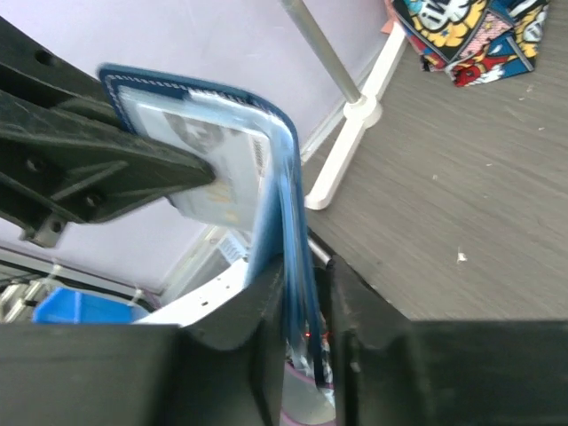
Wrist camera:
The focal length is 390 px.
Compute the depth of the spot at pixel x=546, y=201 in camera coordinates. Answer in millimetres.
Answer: Roughly 410 millimetres from the viewpoint.
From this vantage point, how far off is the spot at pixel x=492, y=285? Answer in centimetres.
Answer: That's 40.9 centimetres.
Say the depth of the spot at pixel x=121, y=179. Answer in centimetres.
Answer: It's about 18.8 centimetres away.
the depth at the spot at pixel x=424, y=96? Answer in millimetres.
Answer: Close to 575 millimetres.
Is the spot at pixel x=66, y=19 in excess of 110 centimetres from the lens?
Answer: no
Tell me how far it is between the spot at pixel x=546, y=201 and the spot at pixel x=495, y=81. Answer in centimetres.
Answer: Roughly 19.7 centimetres in a straight line.
